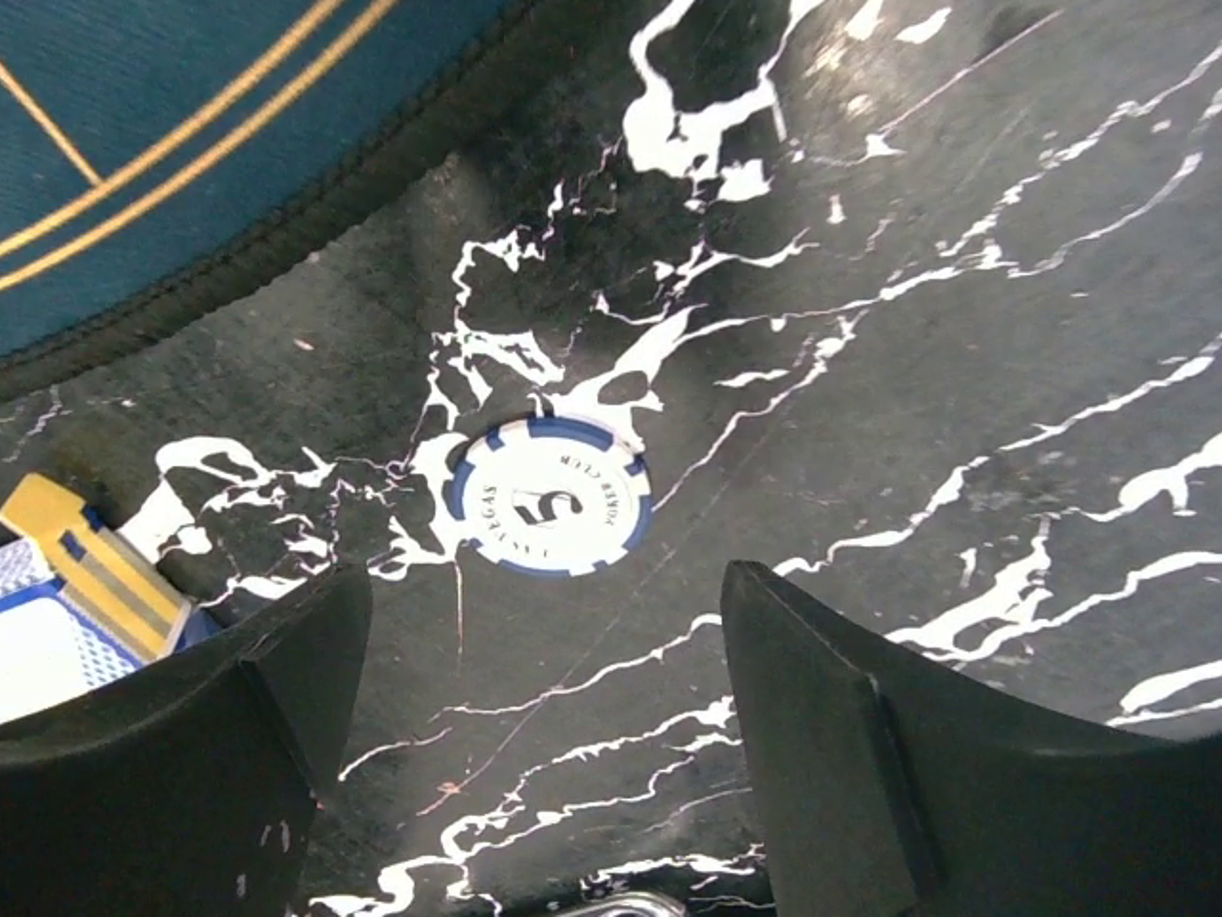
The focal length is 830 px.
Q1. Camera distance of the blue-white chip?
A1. 16.5 cm

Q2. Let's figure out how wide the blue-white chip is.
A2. 4.1 cm

